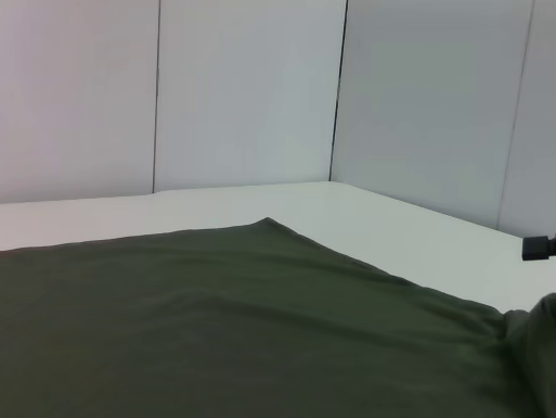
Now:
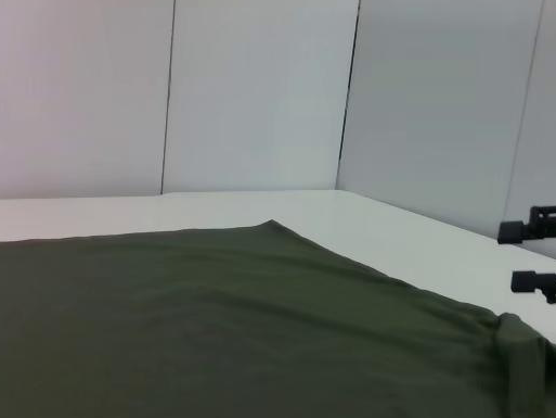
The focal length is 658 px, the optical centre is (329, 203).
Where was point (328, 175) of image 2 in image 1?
[321, 166]
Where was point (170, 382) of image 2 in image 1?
[177, 400]
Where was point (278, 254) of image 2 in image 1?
[276, 254]
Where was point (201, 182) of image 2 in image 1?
[193, 179]
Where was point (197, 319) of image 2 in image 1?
[200, 329]
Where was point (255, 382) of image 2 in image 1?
[263, 396]
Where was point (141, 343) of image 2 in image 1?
[144, 358]
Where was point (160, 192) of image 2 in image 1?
[152, 191]
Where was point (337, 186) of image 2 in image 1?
[331, 177]
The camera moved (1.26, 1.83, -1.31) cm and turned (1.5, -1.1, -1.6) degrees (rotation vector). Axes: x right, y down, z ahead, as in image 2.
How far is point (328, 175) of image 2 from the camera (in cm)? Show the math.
In image 1: (321, 166)
Lens distortion: small
Corrected for the turn = (321, 166) rotated by (-1.5, 1.1, 1.6) degrees = (334, 183)
Parallax in y = 183 - 175 = 8 px, too small to triangulate
Depth by eye ≈ 129.2 cm
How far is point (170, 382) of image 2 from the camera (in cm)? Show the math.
In image 1: (177, 400)
Lens distortion: small
Corrected for the turn = (177, 400) rotated by (-1.5, 1.1, 1.6) degrees = (183, 414)
Parallax in y = 414 - 382 = 32 px
Pixels from centre = 414 - 203 = 211 px
Depth = (focal length × move down - pixels from centre × move ahead) / parallax = (658 × 1.83 - 211 × (-1.31)) / 32 = (1204.14 - (-276.41)) / 32 = 1480.55 / 32 = 46.3 cm
